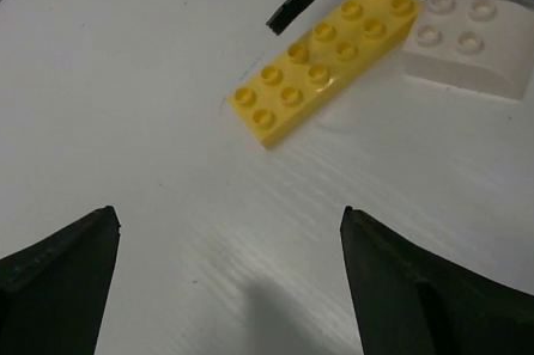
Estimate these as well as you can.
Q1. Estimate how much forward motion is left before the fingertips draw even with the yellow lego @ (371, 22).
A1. 0.101 m.

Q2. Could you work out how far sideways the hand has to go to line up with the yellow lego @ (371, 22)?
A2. 0.062 m to the right.

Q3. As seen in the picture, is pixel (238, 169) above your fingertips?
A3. Yes.

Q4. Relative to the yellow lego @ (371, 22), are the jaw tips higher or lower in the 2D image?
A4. Lower.

